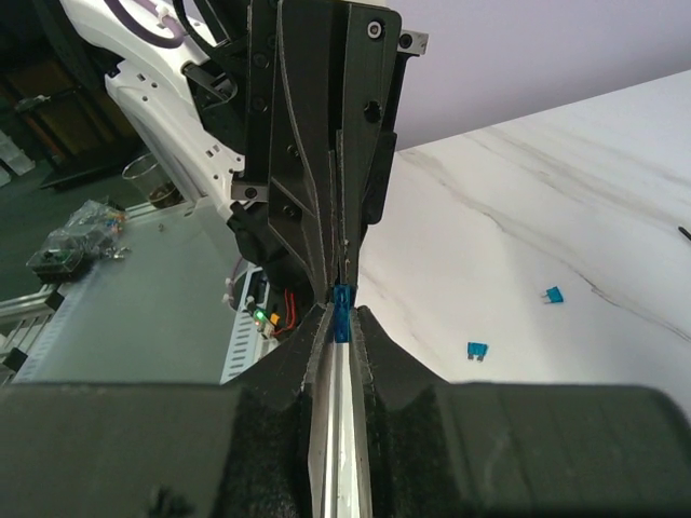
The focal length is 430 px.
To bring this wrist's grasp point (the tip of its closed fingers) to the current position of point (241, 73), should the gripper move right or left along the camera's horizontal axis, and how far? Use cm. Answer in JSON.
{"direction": "left", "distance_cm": 6.7}

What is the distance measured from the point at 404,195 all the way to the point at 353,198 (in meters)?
0.512

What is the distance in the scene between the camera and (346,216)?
15.8 centimetres

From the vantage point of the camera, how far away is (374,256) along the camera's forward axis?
58.5 cm

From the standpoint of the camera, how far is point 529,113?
0.744 metres

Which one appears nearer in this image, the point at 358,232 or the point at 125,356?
the point at 358,232

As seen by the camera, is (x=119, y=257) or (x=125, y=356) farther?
(x=119, y=257)

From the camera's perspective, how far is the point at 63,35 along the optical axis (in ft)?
1.299

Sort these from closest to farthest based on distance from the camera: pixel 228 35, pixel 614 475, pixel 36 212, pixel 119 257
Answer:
pixel 614 475 < pixel 228 35 < pixel 119 257 < pixel 36 212

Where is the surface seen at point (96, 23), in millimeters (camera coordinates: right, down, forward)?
(-222, -211, 370)

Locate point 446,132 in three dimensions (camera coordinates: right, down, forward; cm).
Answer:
(17.8, -23.6, 77.1)

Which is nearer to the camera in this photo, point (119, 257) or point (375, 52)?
point (375, 52)

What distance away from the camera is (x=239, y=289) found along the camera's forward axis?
2.054 ft

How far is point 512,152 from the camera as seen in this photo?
0.650 metres

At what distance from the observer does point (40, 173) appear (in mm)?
3583

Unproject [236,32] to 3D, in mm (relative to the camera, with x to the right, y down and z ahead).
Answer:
(-68, -140, 257)

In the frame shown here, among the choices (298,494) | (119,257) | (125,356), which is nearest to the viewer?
(298,494)

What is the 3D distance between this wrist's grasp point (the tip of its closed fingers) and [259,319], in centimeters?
41.0

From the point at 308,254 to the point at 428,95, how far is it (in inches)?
25.06

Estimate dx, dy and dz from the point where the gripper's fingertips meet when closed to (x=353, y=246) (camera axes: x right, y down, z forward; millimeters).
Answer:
(8, -24, 7)

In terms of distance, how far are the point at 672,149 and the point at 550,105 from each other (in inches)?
9.39

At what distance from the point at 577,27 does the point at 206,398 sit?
0.812 metres

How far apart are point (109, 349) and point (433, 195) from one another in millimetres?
540

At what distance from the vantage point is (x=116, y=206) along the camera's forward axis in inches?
37.27

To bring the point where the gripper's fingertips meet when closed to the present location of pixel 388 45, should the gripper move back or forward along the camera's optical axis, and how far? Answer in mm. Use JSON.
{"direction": "forward", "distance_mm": 22}

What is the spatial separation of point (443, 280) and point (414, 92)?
378 mm

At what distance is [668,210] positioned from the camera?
477 mm
